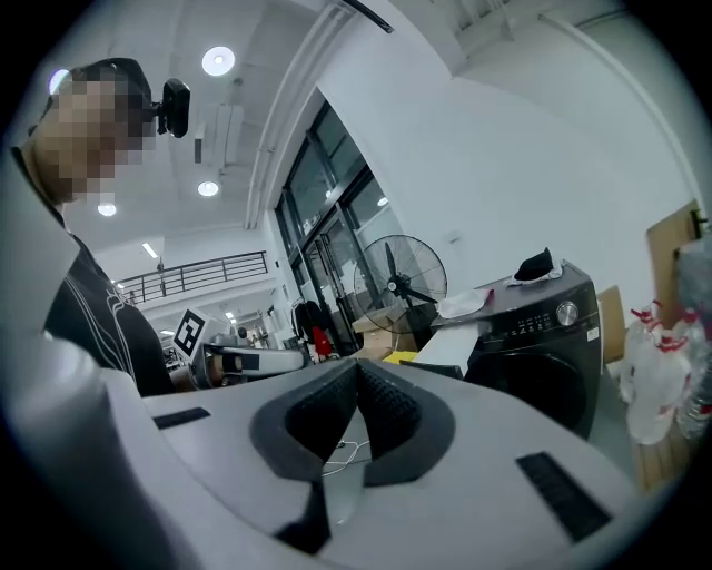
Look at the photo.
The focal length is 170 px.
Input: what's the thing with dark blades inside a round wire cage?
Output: a large fan
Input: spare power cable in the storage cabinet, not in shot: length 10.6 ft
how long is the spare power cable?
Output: 10.6 ft
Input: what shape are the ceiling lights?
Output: mostly round
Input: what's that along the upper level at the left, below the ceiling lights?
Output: It's a dark railing with horizontal bars.
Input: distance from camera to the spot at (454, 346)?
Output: around 1.6 feet
